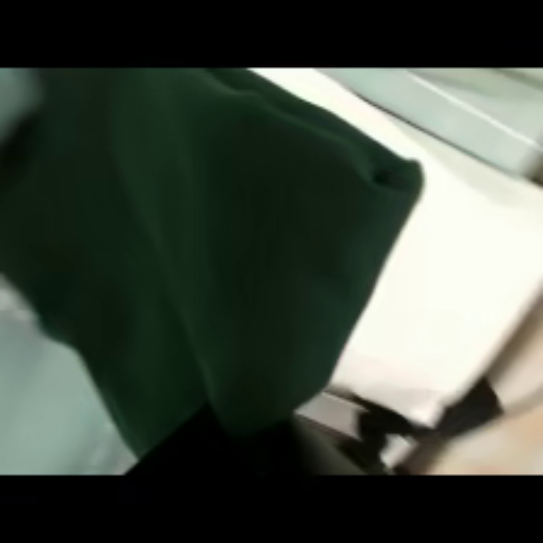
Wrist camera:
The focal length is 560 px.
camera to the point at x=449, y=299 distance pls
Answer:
I'd say 42.5 centimeters.
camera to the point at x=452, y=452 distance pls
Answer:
I'd say 49.7 centimeters.
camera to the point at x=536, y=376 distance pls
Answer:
I'd say 47.0 centimeters.
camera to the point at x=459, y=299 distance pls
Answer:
I'd say 42.6 centimeters.
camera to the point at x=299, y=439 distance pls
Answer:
I'd say 15.1 centimeters.
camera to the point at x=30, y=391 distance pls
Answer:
I'd say 47.4 centimeters.
